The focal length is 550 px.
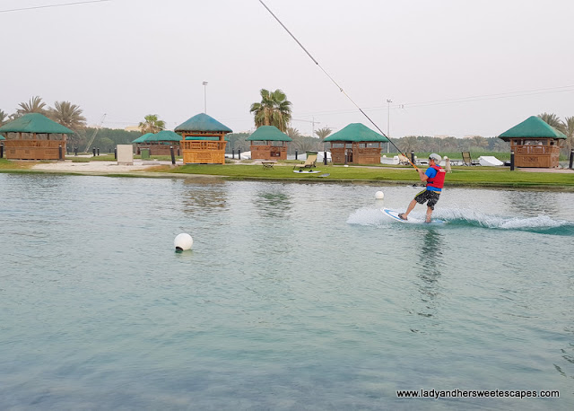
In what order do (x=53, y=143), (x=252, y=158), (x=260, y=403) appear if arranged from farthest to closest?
(x=252, y=158)
(x=53, y=143)
(x=260, y=403)

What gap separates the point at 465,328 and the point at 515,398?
1.75 metres

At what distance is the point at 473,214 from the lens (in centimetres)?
1540

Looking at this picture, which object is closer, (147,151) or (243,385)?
(243,385)

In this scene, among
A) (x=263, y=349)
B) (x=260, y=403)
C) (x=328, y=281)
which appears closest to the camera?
(x=260, y=403)

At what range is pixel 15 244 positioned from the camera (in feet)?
38.9

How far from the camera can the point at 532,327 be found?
260 inches

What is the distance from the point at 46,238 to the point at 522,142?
135ft

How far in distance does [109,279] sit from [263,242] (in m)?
4.19

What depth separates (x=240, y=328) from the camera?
650 centimetres

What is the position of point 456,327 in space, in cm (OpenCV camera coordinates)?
(205, 147, 657)

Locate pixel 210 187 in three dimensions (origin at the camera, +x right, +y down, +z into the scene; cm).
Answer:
(-392, -94, 2789)

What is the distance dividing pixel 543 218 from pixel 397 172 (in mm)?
20759

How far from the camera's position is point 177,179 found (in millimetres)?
33094

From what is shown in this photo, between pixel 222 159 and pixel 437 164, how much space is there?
30600 millimetres

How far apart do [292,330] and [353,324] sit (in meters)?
0.78

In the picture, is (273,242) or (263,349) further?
(273,242)

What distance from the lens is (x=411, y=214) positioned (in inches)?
642

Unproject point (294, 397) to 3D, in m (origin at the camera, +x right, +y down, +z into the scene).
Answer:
(0.07, 1.67, 4.75)

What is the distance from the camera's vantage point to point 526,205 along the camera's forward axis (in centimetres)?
1988

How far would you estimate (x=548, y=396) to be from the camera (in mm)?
4848

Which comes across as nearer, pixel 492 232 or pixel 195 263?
pixel 195 263

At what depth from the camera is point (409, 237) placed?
43.0 feet
